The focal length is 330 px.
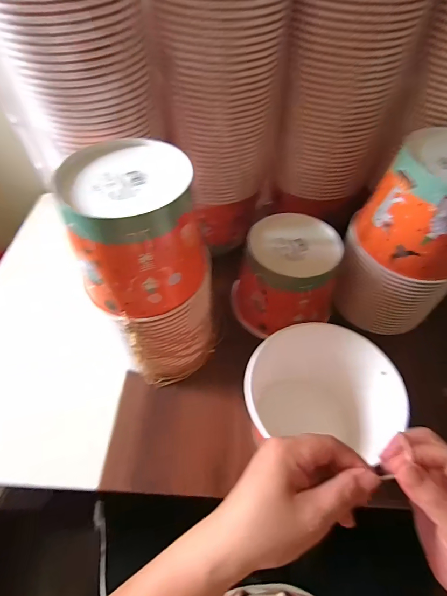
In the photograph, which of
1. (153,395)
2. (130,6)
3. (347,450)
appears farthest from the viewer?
(153,395)

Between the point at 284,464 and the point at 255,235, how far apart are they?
326 mm

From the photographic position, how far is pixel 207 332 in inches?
19.59

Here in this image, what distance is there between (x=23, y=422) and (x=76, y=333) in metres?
0.201

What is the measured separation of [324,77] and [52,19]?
309 millimetres

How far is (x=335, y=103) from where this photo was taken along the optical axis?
44.3cm

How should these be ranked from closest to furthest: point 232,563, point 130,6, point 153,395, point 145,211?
1. point 232,563
2. point 145,211
3. point 130,6
4. point 153,395

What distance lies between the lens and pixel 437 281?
48.5 centimetres

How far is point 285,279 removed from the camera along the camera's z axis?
45.5 centimetres

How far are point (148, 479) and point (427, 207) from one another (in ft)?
1.536

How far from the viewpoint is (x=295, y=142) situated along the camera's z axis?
500 millimetres

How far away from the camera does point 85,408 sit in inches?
29.36

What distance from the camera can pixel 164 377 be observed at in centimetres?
50.3

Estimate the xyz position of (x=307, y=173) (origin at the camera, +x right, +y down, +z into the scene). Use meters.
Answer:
(0.133, -0.197, 0.527)

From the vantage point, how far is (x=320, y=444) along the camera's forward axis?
0.809 feet

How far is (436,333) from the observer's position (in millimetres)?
737

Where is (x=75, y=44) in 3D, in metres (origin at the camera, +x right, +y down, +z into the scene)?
(-0.147, -0.252, 0.333)

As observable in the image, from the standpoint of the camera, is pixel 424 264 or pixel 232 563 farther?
pixel 424 264

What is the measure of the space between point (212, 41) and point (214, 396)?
45.7 cm

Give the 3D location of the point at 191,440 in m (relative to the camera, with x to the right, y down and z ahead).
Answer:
(-0.044, 0.198, 0.464)

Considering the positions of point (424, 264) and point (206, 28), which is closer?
point (206, 28)

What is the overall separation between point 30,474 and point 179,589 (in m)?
0.531

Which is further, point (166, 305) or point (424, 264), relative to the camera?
point (424, 264)
